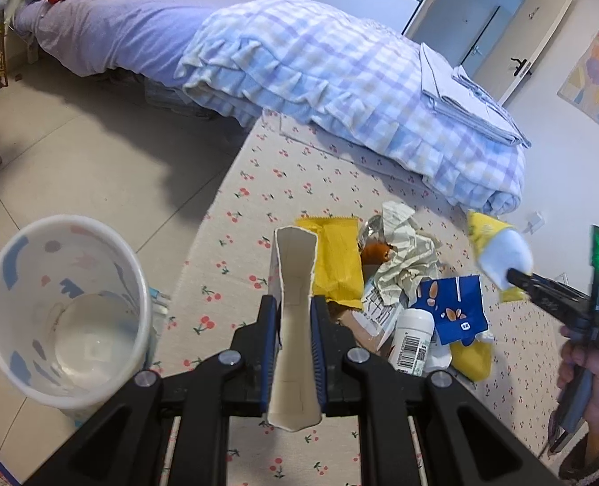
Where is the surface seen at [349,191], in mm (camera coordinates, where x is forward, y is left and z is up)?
(386, -72, 74)

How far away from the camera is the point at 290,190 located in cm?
33.9

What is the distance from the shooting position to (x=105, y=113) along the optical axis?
69.2 cm

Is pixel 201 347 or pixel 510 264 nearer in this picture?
pixel 201 347

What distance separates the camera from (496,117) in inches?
14.85

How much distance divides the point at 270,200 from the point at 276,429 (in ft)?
0.789

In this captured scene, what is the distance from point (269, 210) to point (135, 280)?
16.4 cm

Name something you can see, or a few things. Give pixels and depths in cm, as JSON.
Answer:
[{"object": "blue almond-print box", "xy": [455, 307], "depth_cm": 25.9}, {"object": "patterned white wastebasket", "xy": [67, 312], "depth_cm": 28.9}, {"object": "white labelled bottle", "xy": [412, 343], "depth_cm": 21.9}, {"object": "flattened white carton", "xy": [293, 312], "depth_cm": 12.2}, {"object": "yellow wrapper", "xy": [336, 262], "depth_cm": 25.7}]

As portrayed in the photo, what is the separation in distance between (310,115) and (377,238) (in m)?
0.254

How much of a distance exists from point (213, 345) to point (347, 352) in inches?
6.45

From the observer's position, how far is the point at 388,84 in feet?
1.244

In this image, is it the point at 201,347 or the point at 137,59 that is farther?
the point at 137,59

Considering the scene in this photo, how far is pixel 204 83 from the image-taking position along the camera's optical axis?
426 millimetres

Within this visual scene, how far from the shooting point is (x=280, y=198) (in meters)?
0.325

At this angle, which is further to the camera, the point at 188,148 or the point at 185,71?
the point at 188,148

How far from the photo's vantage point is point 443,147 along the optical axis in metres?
0.387

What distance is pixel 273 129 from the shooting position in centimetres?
39.8

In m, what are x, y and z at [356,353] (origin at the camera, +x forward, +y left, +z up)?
(0.075, -0.017, -0.032)
